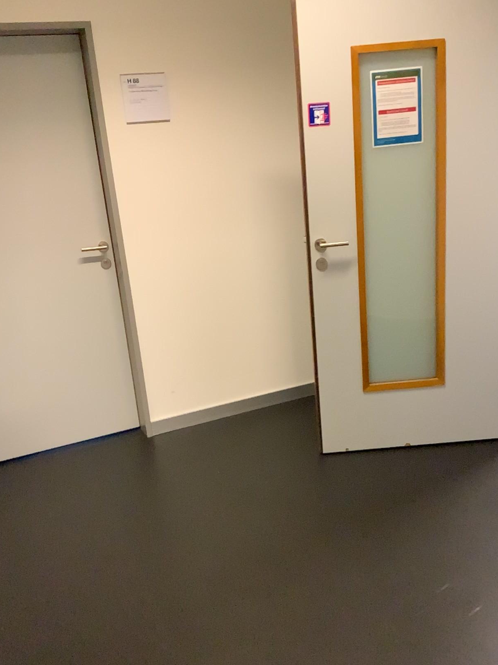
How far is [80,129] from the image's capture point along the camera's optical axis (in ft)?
10.4

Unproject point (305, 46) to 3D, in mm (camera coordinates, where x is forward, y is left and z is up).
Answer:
(2633, -227, 1147)

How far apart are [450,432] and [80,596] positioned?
1803 mm

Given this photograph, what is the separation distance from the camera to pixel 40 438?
342 cm

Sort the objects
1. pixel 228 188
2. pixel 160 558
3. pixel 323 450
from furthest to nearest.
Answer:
1. pixel 228 188
2. pixel 323 450
3. pixel 160 558

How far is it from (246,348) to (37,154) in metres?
1.45

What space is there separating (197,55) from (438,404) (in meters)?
2.02

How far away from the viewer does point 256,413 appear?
3.65m

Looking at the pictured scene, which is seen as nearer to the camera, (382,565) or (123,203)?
(382,565)

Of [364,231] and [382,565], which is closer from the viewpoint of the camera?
[382,565]

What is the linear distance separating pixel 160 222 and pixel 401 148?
122 cm

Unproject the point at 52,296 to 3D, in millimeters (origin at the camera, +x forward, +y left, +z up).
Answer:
(3278, 973, 178)

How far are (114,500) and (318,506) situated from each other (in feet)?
2.94

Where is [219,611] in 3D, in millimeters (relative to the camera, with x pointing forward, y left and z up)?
(2138, 97, -907)

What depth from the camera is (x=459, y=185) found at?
2771 millimetres

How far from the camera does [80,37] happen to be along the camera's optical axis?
299cm

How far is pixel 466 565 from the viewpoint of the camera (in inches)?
88.2

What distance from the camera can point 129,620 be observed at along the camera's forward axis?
214cm

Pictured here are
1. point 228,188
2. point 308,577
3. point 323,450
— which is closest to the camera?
point 308,577

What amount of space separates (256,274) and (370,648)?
6.84ft

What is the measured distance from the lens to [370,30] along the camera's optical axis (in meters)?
2.60

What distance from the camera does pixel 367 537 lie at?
2.45 m

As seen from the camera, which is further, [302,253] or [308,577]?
[302,253]
